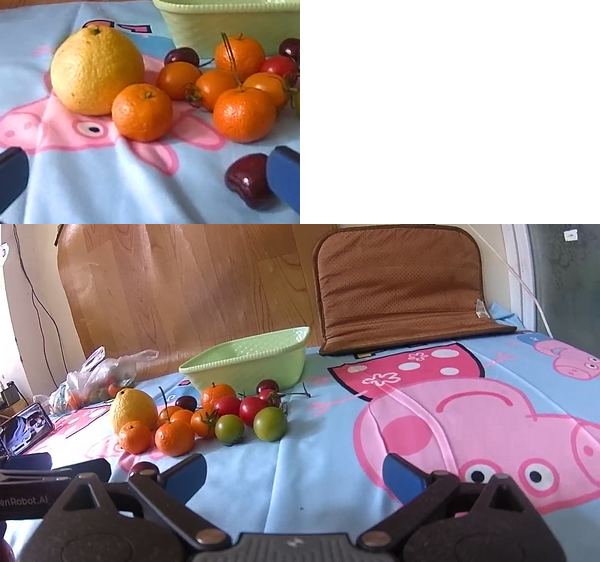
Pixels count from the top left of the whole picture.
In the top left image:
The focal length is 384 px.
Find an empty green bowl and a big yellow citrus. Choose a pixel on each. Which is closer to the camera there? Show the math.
Empty green bowl: pixel (239, 10), depth ≈ 31.2 cm
Big yellow citrus: pixel (96, 70), depth ≈ 24.6 cm
Depths: 24.6 < 31.2
Closer to the camera: big yellow citrus
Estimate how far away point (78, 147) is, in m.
0.23
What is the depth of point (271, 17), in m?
0.32
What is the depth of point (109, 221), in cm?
18.0
